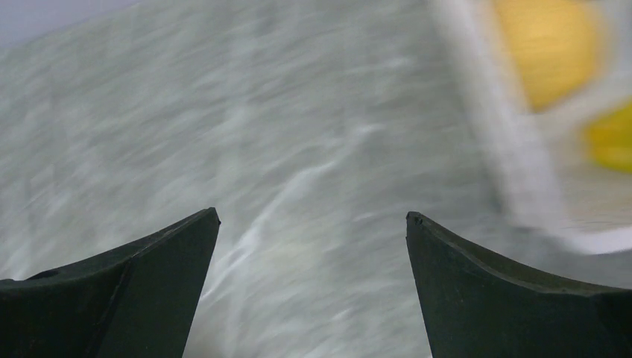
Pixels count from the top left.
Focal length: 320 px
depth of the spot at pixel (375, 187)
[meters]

Around 0.278 m

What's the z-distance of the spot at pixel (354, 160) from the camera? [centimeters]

Around 28.4 cm

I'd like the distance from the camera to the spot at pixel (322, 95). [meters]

Around 0.297 m

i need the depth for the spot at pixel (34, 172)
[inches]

Around 13.8 in

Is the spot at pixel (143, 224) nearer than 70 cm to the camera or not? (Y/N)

Y

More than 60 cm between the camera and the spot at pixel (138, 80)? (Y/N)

N

